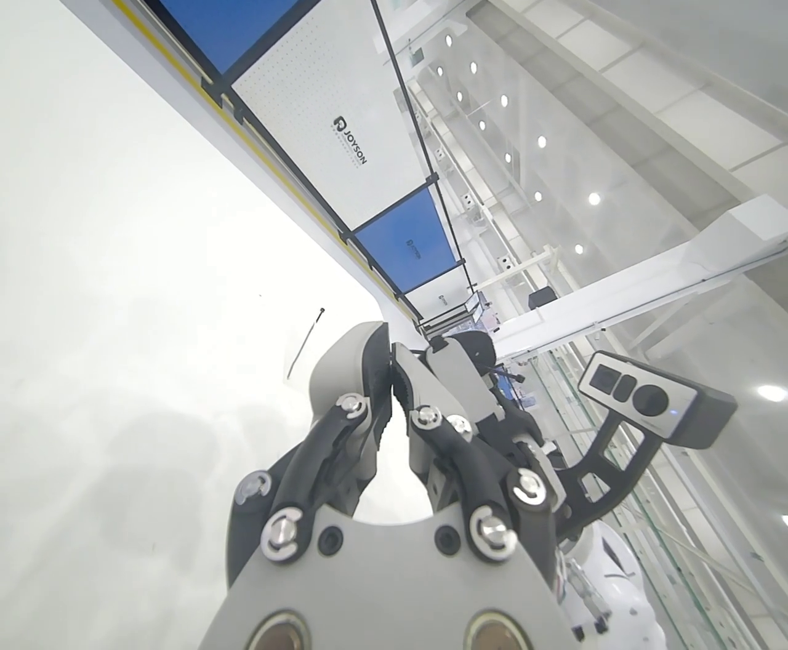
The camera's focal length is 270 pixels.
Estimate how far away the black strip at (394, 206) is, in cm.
194.1
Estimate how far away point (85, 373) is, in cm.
15.1
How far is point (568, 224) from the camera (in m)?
4.212
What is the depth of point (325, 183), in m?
1.803
